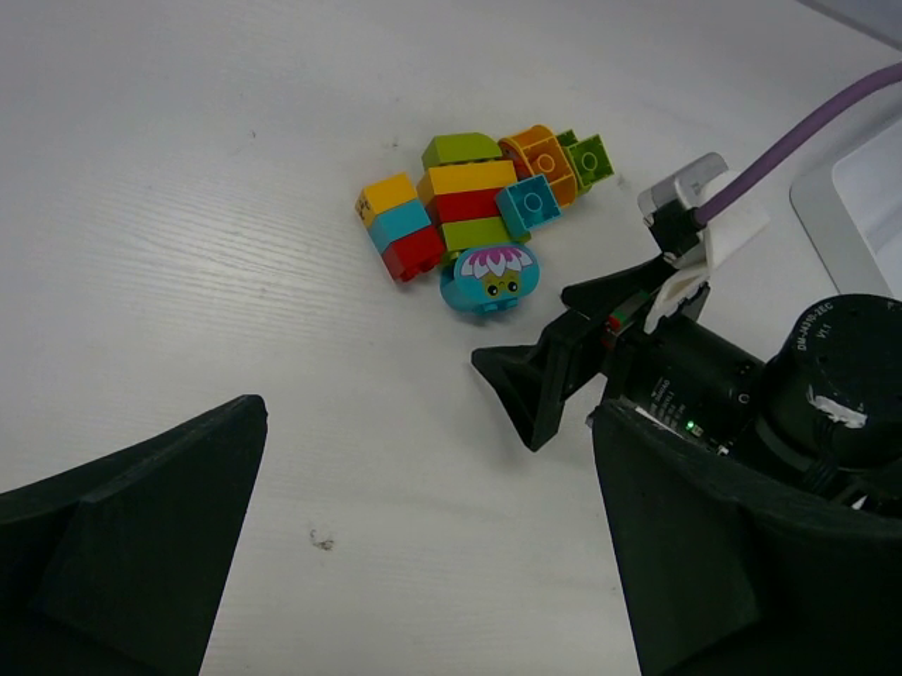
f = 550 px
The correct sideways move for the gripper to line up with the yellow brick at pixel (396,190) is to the left.
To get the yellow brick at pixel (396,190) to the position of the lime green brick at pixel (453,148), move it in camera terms 0.04 m to the right, 0.03 m up and 0.02 m forward.
